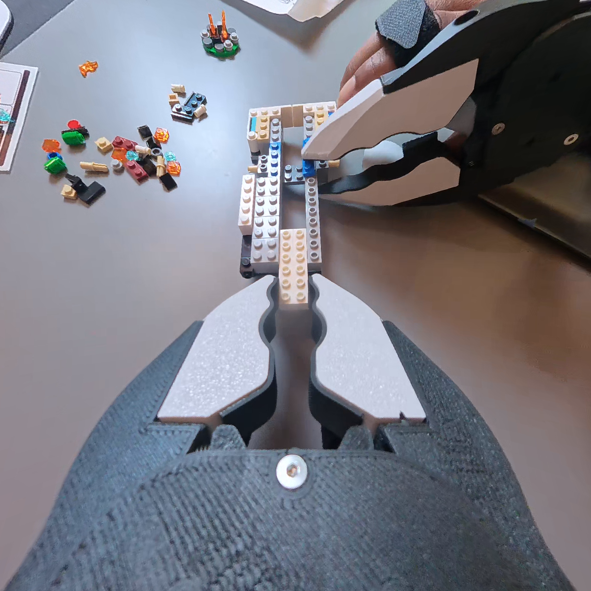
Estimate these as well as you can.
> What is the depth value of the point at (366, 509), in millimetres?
I'd say 45mm.
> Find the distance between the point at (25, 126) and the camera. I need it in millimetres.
The camera is 187mm from the point at (25, 126).
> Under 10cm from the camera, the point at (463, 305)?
No
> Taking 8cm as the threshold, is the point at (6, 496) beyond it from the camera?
Yes
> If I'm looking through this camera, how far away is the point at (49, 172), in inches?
Maybe 6.9in.
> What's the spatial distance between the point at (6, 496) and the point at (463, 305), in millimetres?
Roughly 288mm in a straight line.
